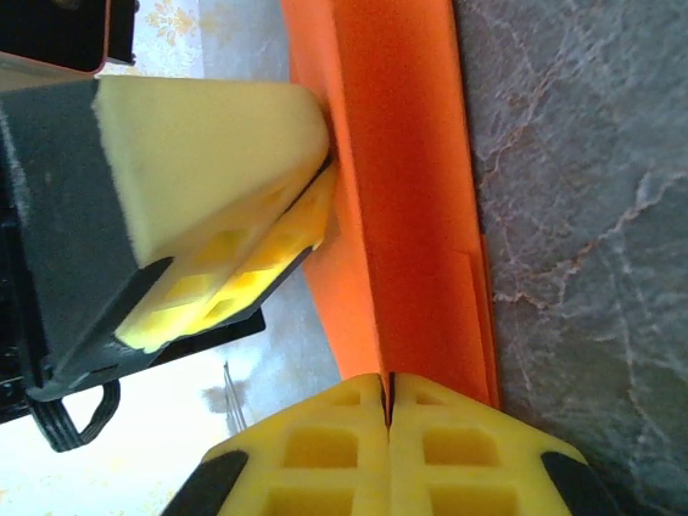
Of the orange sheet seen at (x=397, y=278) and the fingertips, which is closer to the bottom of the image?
The fingertips.

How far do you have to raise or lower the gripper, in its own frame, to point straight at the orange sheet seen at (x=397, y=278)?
23 millimeters up.

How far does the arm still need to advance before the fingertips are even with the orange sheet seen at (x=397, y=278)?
8 millimeters.

